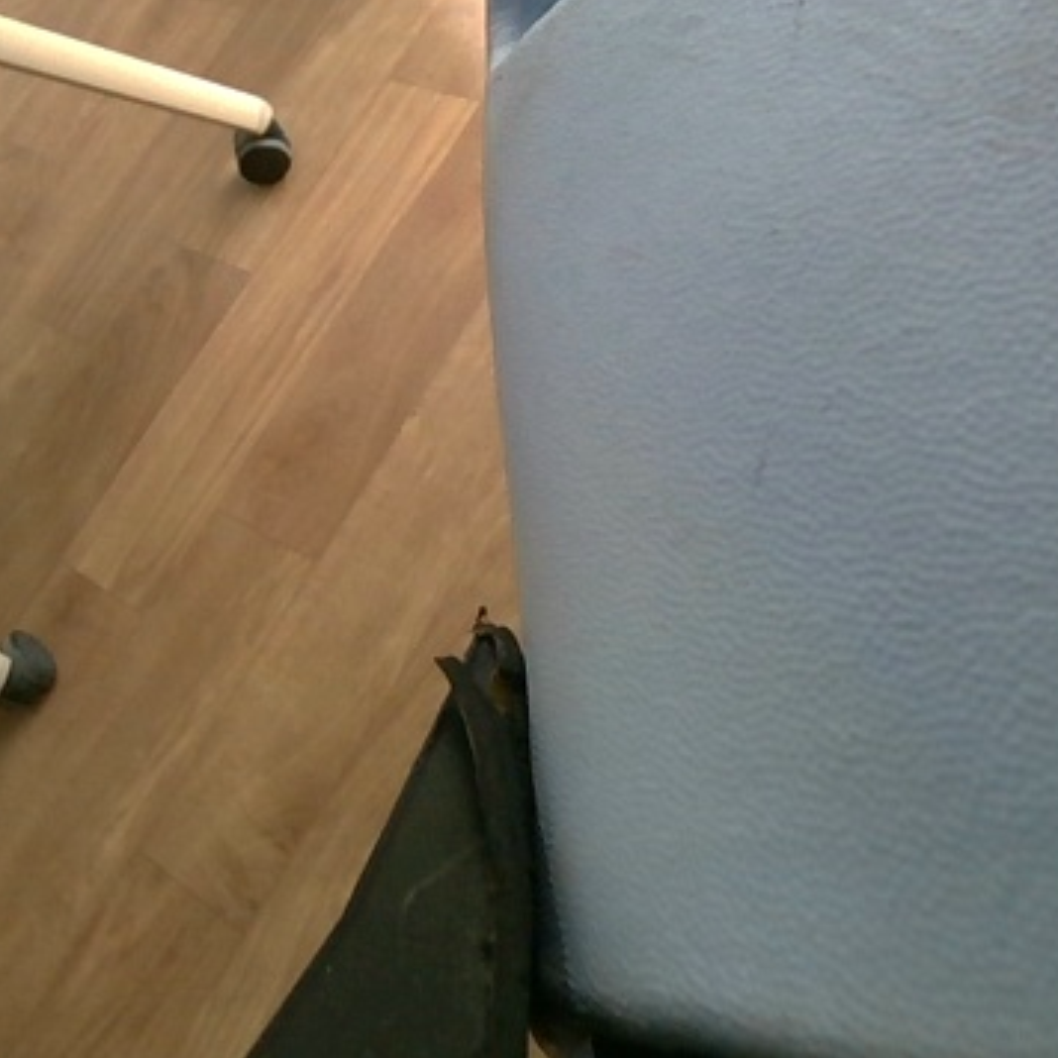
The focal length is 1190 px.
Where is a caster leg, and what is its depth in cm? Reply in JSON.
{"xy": [31, 679], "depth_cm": 86.1}
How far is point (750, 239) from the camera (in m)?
0.066
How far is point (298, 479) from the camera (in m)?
0.899
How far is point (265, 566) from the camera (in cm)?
87.2
